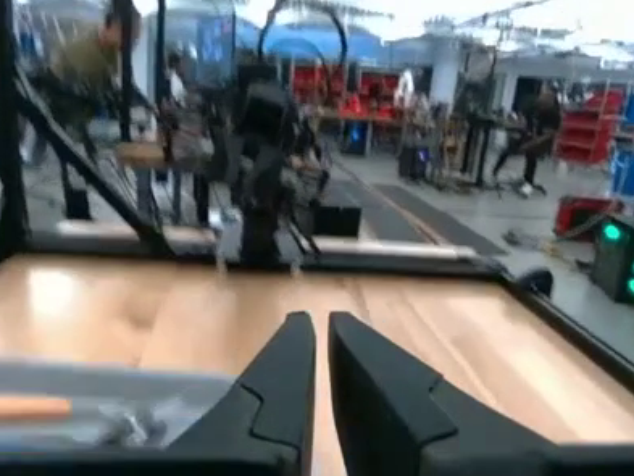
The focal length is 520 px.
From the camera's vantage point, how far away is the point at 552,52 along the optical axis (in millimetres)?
5490

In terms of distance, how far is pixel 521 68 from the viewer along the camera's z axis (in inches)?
217.83

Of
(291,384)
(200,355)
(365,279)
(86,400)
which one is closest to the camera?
(291,384)

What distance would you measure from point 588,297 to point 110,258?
395.2 cm

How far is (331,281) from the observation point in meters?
0.776

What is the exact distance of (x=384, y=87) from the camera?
5500mm

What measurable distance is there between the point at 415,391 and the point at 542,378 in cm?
53.9

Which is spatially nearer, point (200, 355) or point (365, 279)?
point (200, 355)

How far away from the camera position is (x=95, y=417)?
0.388 m

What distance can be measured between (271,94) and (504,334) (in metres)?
0.399

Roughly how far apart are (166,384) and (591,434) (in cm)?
36.3

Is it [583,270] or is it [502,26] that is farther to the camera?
[502,26]

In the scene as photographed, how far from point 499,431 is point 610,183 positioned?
5953mm

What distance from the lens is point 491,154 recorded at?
18.761ft

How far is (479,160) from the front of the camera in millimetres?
5738

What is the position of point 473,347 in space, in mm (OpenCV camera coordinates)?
(175, 124, 603)

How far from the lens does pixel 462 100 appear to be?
558.4 centimetres

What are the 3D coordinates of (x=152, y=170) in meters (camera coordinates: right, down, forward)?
(-0.706, -0.289, 2.193)

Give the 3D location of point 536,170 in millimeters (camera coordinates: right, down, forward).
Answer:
(2309, -716, 5733)

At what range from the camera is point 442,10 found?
5.358 meters

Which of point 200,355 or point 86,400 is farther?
point 200,355

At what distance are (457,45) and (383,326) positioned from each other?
541.1 centimetres

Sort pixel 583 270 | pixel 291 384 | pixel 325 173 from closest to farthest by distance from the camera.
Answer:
pixel 291 384 < pixel 325 173 < pixel 583 270
